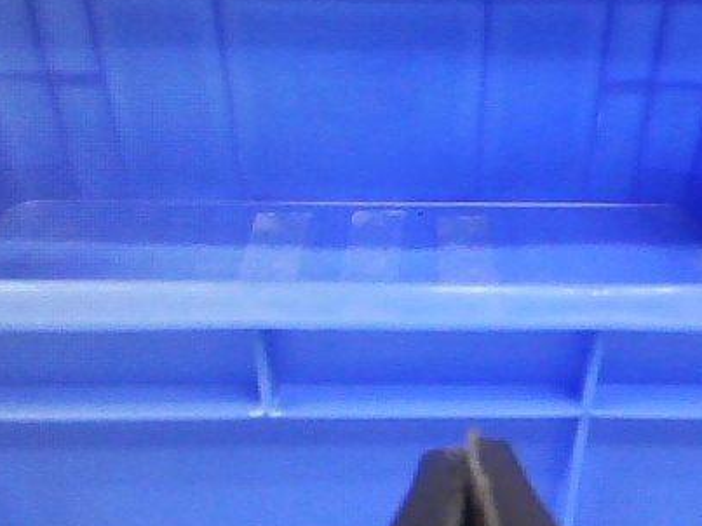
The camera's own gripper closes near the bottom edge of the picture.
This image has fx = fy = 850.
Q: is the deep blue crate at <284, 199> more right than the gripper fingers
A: no
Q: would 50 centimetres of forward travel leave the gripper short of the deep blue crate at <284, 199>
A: no
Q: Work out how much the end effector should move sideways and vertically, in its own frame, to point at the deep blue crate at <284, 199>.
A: left 9.5 centimetres / down 5.7 centimetres
